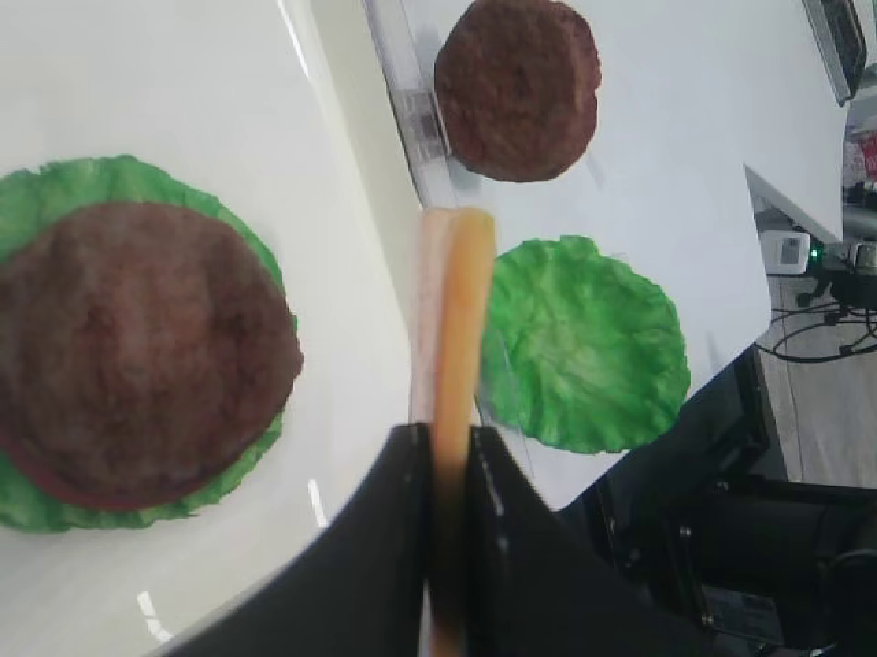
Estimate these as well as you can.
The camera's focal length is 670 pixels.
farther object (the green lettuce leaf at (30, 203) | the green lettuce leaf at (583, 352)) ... The green lettuce leaf at (583, 352).
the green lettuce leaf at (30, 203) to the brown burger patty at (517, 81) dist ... 20 cm.
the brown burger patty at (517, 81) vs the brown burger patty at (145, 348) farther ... The brown burger patty at (517, 81).
